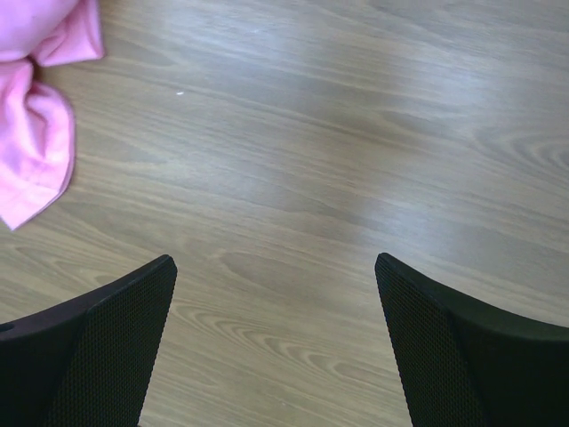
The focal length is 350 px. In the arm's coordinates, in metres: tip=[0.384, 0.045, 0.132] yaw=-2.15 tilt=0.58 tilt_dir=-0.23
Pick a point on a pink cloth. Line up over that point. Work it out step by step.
Pink cloth: at (50, 31)
Spot straight below the gripper: (313, 193)
Offset right in the picture ≈ -0.172 m
Offset up in the picture ≈ 0.109 m
Picture right, in the arm's axes = (cos(yaw), sin(yaw)) = (cos(-2.15), sin(-2.15)) = (-0.547, -0.837)
Picture up, in the arm's axes = (-sin(yaw), cos(yaw)) = (0.837, -0.547)
Move = offset right × picture right + offset up × picture up = -0.172 × (-0.547, -0.837) + 0.109 × (0.837, -0.547) = (0.185, 0.084) m
Target = tip + move = (0.384, 0.045) + (0.185, 0.084) = (0.569, 0.129) m
Distance to move = √(0.185² + 0.084²) = 0.203 m
Lined up already (within 0.02 m)? 0.203 ≥ 0.02, so no
